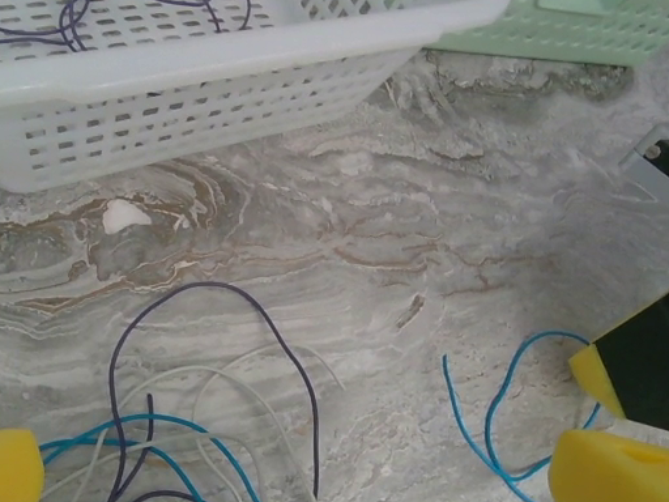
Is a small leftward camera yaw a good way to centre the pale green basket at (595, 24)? No
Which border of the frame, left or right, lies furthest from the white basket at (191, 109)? Right
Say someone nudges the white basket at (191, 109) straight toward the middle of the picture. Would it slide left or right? Right
